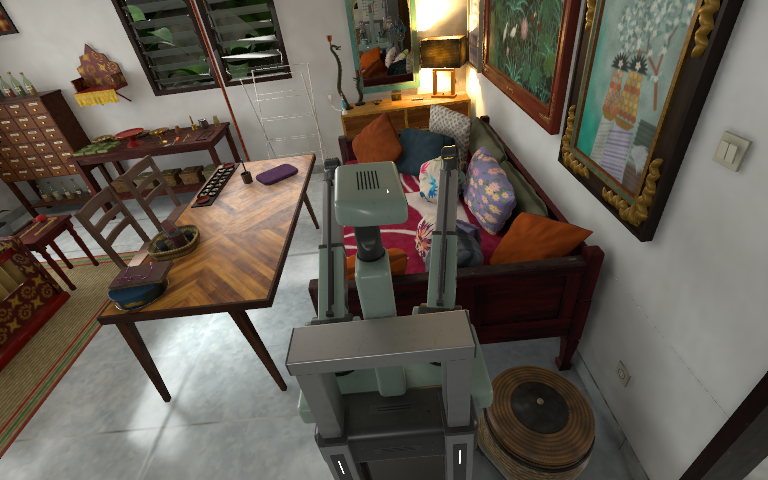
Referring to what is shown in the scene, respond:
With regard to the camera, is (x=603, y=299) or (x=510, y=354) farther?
(x=510, y=354)

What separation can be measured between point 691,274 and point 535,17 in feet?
5.41

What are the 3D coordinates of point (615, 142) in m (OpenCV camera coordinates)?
(0.935, -0.394, 1.485)

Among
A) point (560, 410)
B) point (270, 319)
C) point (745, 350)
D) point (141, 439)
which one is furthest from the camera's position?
point (270, 319)

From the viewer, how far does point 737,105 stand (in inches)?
38.32

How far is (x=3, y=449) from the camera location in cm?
211.2

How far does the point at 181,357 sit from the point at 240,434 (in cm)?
81.5

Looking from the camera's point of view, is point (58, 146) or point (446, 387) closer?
point (446, 387)

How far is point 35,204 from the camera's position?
179.80 inches

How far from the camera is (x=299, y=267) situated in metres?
3.16

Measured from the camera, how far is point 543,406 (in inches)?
59.18

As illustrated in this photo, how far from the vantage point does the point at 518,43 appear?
238.7cm

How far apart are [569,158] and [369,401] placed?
1.49m

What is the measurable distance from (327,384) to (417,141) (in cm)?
227.8

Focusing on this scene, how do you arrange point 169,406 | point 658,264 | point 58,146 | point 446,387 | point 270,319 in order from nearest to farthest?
point 446,387
point 658,264
point 169,406
point 270,319
point 58,146

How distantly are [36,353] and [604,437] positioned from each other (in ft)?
12.28

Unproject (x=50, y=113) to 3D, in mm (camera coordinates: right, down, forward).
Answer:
(-3519, -1335, 3877)

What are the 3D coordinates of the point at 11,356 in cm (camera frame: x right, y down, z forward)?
(-271.1, 84.8, 267.4)

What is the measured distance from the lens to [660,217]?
1.30 m

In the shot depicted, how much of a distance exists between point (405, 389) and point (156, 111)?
14.771 feet

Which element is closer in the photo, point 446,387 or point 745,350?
point 446,387

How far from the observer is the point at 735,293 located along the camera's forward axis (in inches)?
41.02

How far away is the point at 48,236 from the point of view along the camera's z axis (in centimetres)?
309.1
